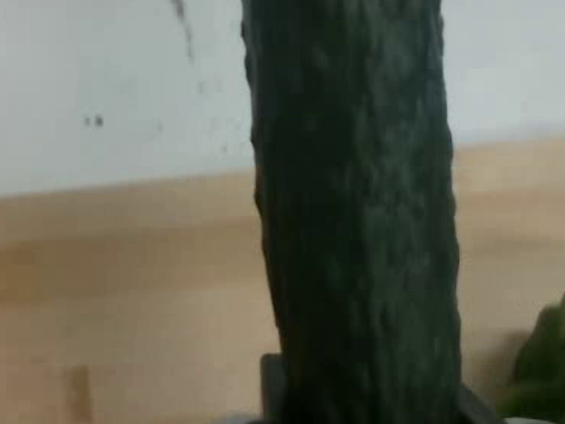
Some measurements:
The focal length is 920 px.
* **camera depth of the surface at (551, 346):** 11.4 in
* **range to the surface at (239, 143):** 14.9 in
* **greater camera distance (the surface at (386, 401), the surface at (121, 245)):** the surface at (121, 245)
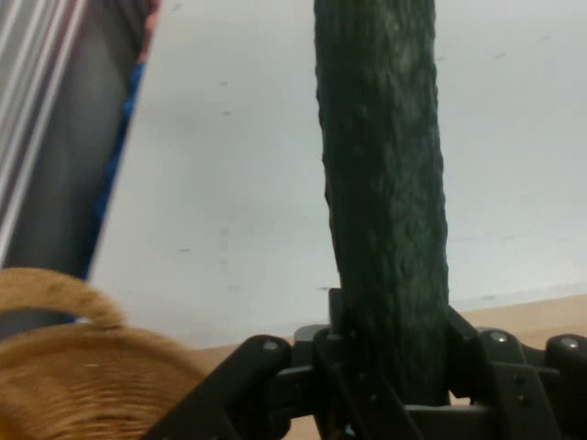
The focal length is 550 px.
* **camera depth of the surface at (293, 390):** 5.1 in
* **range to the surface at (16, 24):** 23.0 in
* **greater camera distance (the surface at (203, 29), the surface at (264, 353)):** the surface at (203, 29)
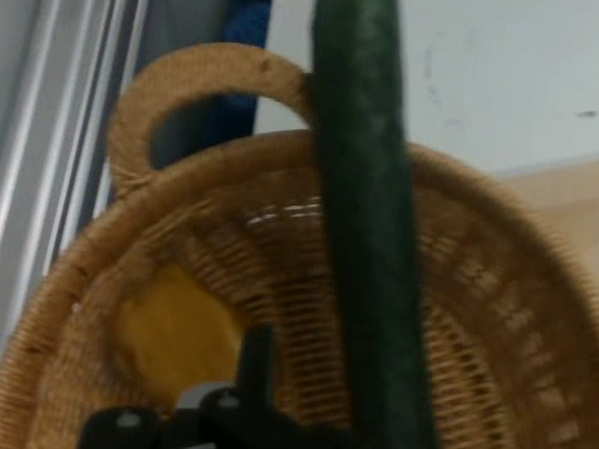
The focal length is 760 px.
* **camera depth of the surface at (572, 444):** 12.4 in
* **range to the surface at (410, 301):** 11.2 in
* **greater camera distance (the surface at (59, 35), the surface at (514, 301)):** the surface at (59, 35)
